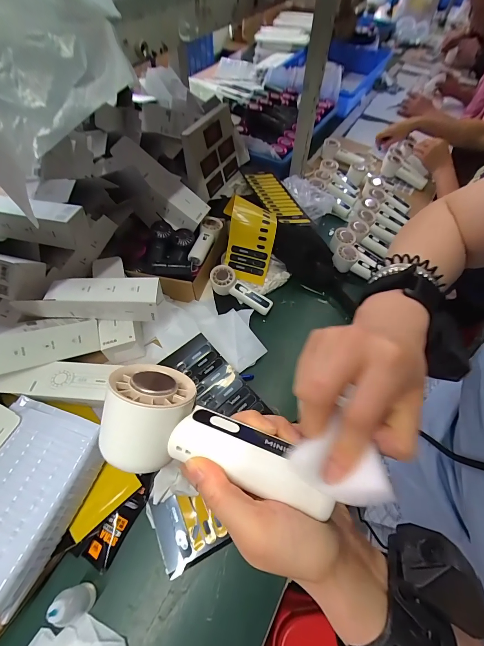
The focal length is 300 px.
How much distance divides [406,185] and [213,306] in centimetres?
81.3

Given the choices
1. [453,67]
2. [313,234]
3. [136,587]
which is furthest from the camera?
[453,67]

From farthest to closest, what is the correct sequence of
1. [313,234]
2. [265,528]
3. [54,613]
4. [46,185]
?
[313,234] > [46,185] > [54,613] > [265,528]

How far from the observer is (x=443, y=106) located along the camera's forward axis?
141.5 cm

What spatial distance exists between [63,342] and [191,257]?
0.312 metres

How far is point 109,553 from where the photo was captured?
0.448 meters

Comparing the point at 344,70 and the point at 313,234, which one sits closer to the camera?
the point at 313,234

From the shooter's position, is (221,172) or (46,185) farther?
(221,172)

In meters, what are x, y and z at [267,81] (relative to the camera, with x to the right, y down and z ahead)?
(0.108, -1.032, 1.271)

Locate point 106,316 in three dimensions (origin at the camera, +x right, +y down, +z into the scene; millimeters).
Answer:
(-254, -12, 566)

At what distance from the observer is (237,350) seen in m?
0.625

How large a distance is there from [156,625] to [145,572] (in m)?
0.061

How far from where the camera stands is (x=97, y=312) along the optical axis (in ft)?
1.823

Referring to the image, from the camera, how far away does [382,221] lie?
846 millimetres

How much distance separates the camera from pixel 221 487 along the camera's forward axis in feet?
0.553

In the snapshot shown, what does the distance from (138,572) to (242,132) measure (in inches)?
46.62

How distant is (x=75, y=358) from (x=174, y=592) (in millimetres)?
399

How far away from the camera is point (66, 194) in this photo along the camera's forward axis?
61.7 cm

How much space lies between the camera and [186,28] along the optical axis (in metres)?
0.407

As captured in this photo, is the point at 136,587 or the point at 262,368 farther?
the point at 262,368

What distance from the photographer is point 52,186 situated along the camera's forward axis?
0.614m

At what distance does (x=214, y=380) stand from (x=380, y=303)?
401mm

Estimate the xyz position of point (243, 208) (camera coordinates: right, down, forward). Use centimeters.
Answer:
(0.4, -26.6, 69.7)
